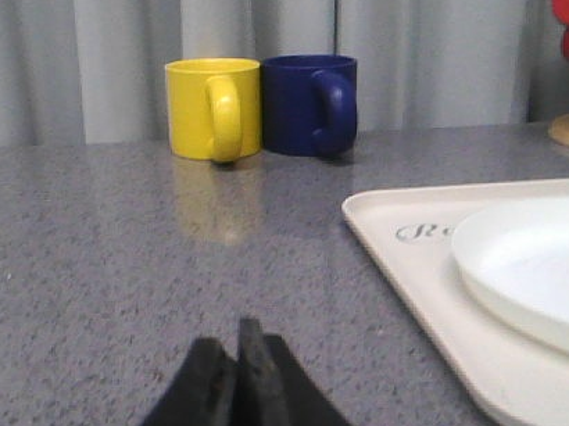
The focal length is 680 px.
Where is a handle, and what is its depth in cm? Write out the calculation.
Position in the image: (333, 139)
Opposite edges: (333, 72), (335, 153)
Apparent span = √((335 - 333)² + (153 - 72)²) = 81 px
Real span ≈ 6.7 cm
Depth = focal length × real span / apparent span = 680 × 6.7 / 81 = 56.2 cm
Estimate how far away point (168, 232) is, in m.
0.448
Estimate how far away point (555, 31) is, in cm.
69.5
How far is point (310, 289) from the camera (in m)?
0.363
